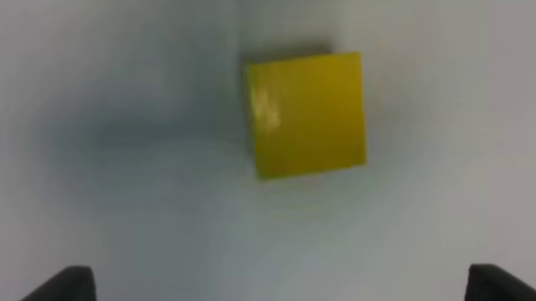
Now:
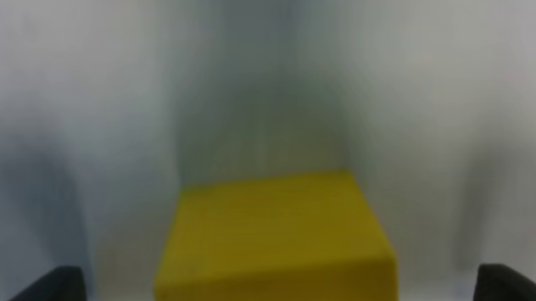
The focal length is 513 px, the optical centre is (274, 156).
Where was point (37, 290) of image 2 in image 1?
on the gripper
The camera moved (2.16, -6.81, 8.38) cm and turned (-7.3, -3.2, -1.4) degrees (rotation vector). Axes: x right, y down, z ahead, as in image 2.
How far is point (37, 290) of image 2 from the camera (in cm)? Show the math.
In image 1: it moves with the camera, so can't triangulate
Estimated depth ≈ 10.5 cm
